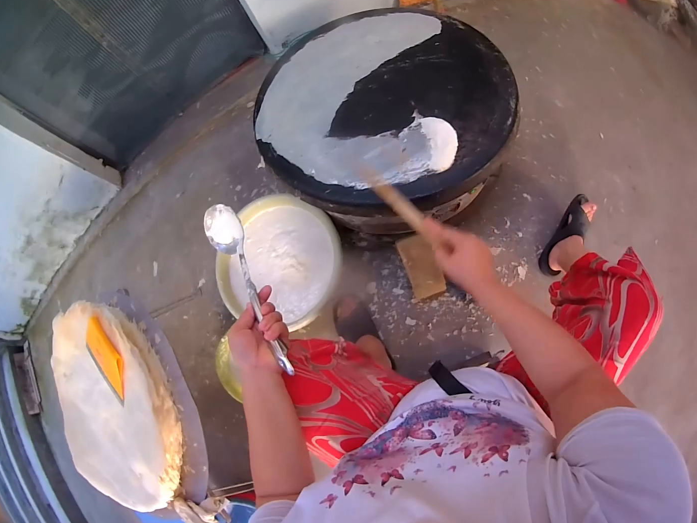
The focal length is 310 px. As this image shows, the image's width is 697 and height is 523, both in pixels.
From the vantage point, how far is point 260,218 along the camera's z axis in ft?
2.574

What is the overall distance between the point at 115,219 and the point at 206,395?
88.8cm

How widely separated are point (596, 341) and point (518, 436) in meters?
0.264

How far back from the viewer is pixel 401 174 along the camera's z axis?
0.528 m

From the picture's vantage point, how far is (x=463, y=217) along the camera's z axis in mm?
788

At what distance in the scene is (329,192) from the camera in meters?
0.565

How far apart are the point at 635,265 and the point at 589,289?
103 millimetres

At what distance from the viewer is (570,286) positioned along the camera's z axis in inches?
20.55

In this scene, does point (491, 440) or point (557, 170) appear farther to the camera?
point (557, 170)

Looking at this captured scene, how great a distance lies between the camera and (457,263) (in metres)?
0.434

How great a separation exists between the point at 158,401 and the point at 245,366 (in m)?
0.298

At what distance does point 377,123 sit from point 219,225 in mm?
357

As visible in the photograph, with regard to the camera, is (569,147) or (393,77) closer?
(393,77)

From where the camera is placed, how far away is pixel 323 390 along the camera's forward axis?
40.2cm

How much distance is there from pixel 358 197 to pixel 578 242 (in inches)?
22.39

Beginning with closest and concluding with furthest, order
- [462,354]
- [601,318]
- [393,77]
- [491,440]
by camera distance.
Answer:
[491,440]
[601,318]
[393,77]
[462,354]

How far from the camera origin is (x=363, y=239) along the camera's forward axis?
783mm

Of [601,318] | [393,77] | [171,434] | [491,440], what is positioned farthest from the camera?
[393,77]

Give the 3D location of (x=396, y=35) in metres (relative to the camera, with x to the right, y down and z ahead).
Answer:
(0.109, -0.549, 0.600)

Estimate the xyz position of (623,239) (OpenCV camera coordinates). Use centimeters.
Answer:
(88.4, -5.8, 70.4)

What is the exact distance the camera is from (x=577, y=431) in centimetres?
17.1

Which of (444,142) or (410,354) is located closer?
(444,142)

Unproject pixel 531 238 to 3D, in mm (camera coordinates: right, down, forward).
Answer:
(509, -59, 752)
